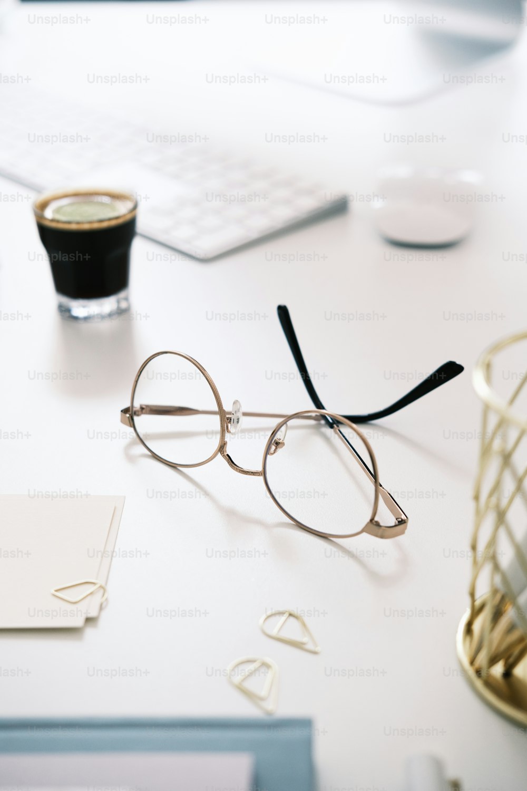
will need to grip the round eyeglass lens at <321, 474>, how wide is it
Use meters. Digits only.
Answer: 0.045
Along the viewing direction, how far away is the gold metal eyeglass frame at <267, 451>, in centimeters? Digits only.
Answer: 47.9
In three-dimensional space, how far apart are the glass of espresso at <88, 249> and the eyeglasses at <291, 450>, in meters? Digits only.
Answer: 0.157
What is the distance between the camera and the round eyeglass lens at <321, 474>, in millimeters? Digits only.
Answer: 504
